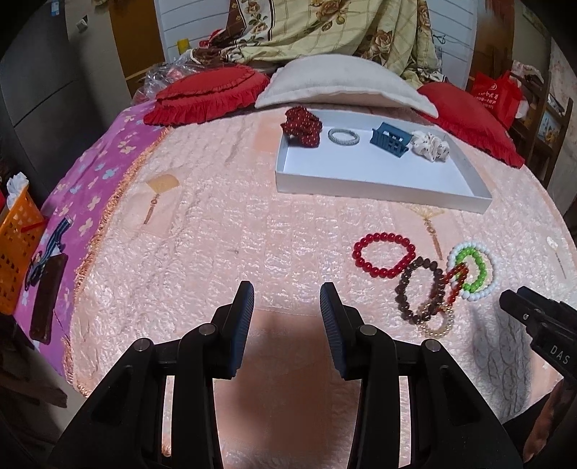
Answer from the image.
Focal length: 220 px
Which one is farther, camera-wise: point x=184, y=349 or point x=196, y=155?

Point x=196, y=155

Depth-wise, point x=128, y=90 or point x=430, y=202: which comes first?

Point x=430, y=202

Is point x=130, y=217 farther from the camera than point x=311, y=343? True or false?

True

